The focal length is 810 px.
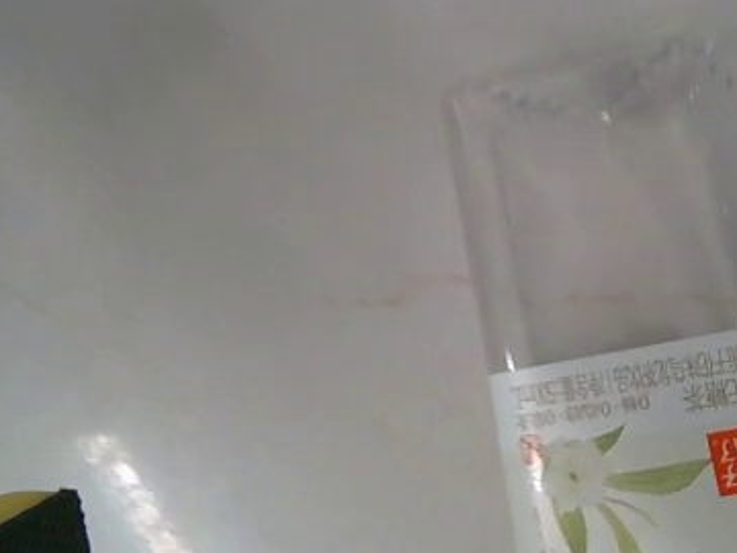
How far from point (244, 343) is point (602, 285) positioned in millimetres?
108

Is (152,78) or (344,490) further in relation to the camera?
(152,78)

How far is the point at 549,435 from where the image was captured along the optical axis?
17.0 centimetres

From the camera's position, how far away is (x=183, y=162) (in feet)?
0.868

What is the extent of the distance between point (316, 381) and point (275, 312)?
0.025 meters

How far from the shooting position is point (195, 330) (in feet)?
0.838

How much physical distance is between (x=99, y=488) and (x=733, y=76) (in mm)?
224

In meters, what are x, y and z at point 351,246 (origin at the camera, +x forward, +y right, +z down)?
(0.242, -0.005, -0.009)

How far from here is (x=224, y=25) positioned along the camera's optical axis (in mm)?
266

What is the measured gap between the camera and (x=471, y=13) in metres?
0.239

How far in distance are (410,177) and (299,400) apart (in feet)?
0.240

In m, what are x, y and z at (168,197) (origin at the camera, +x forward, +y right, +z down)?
(0.265, -0.063, -0.025)

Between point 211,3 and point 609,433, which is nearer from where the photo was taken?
point 609,433

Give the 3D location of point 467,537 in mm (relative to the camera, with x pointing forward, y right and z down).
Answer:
(220, 27, 71)

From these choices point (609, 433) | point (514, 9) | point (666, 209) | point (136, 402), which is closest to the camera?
point (609, 433)

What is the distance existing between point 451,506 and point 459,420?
0.92 inches

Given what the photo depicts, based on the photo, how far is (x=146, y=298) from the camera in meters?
0.262

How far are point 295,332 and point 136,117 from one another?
0.302 ft

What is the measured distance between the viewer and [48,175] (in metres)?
0.281

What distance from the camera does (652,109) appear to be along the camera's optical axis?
218mm

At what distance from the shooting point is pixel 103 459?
0.852 ft

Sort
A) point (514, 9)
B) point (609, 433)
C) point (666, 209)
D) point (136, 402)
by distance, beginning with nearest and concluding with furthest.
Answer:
point (609, 433)
point (666, 209)
point (514, 9)
point (136, 402)

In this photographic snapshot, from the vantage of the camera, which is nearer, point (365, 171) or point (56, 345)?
point (365, 171)
